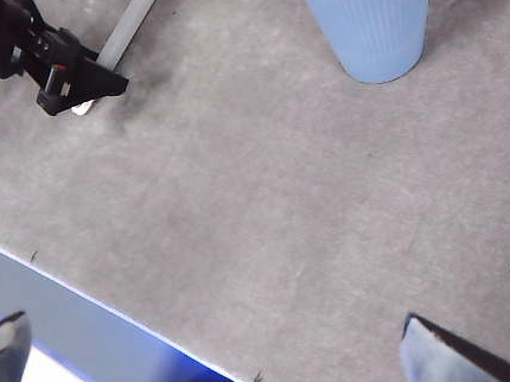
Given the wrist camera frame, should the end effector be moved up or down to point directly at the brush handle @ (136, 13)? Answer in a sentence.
For the fingers to point right at the brush handle @ (136, 13), the wrist-cam view says move up.
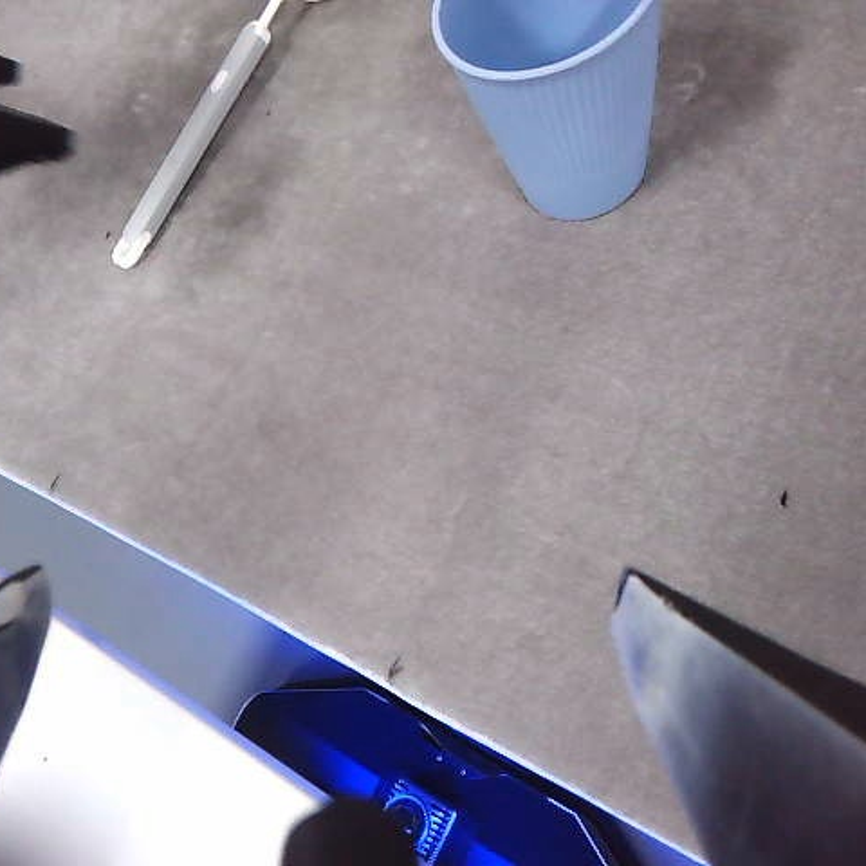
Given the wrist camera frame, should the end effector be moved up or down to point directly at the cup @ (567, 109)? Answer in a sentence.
For the fingers to point right at the cup @ (567, 109), the wrist-cam view says move up.
